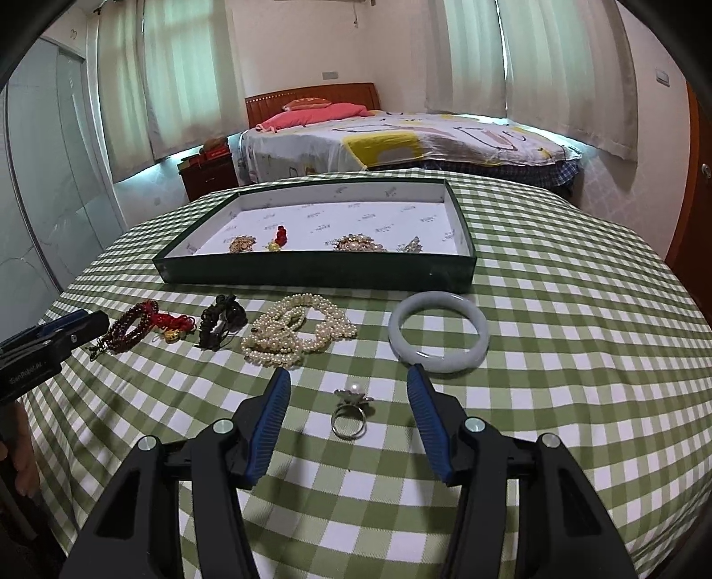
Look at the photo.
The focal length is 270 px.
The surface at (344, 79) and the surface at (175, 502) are 3.170 m apart.
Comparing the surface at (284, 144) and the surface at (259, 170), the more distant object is the surface at (259, 170).
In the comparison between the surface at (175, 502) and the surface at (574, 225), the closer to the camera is the surface at (175, 502).
